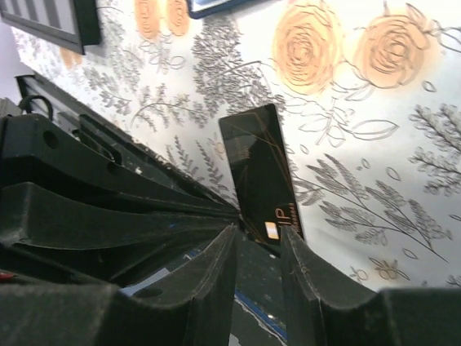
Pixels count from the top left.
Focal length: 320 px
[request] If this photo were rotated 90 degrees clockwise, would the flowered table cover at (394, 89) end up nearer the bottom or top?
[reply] Bottom
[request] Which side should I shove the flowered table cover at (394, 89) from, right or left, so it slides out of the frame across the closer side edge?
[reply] Left
